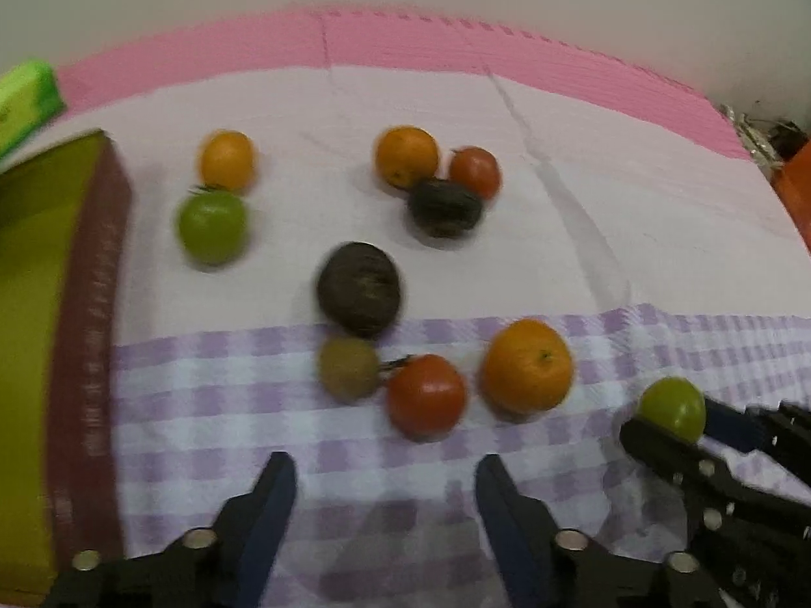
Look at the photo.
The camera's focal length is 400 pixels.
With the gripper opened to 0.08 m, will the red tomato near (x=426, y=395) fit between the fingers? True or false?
True

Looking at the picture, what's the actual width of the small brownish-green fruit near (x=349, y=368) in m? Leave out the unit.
0.025

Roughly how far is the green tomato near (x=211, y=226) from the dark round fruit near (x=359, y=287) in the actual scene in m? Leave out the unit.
0.075

